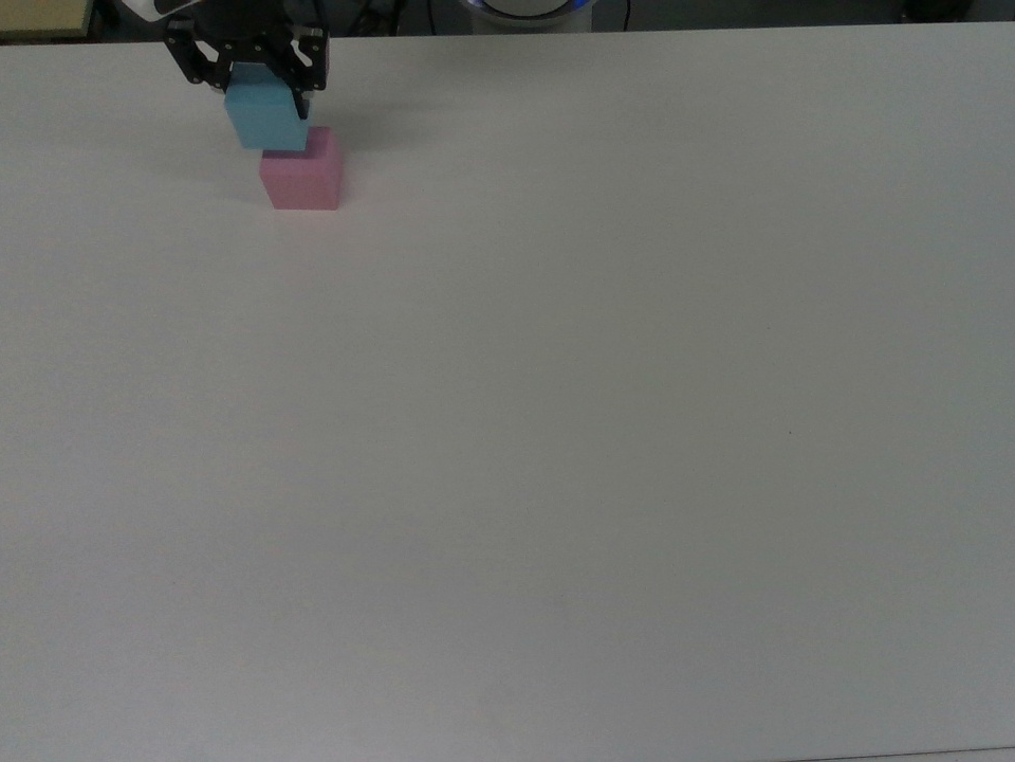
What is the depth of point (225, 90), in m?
0.88
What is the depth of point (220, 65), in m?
0.84
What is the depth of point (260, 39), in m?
0.82
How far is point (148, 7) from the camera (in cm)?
70.3
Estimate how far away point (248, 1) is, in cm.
76.0
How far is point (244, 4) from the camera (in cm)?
76.0
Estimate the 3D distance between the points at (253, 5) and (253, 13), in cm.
0.6
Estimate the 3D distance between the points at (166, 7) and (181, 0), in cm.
1.2
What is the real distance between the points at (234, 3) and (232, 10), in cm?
0.7
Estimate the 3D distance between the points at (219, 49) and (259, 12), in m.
0.07
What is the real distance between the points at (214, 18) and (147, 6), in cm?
7.1
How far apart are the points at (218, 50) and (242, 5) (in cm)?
8.8
